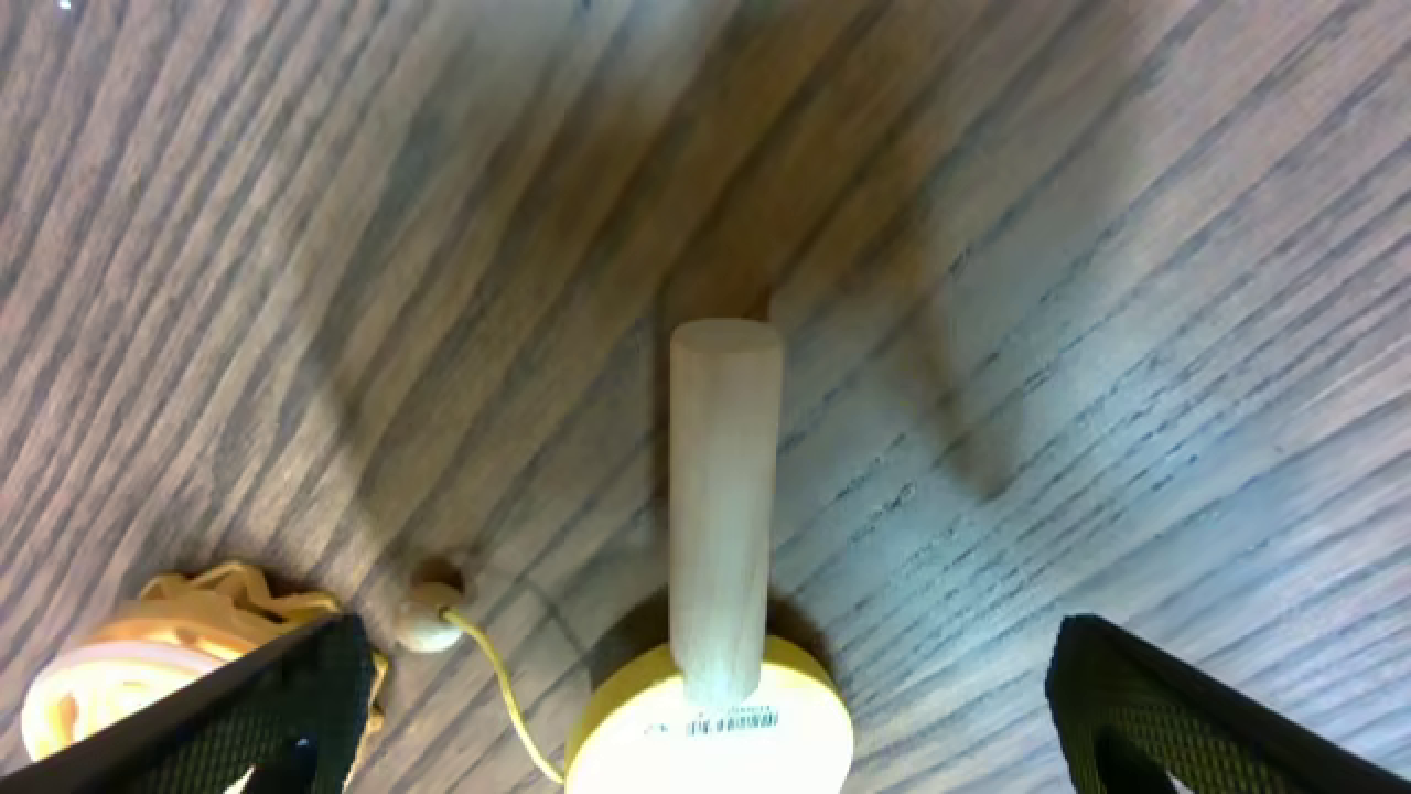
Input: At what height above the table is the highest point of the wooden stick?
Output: about 0.018 m
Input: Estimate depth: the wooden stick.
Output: about 0.091 m
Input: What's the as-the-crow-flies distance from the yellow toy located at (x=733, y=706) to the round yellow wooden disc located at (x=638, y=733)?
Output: about 0.015 m
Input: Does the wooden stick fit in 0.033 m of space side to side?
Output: yes
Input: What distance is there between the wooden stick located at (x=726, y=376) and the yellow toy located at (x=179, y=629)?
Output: about 0.099 m
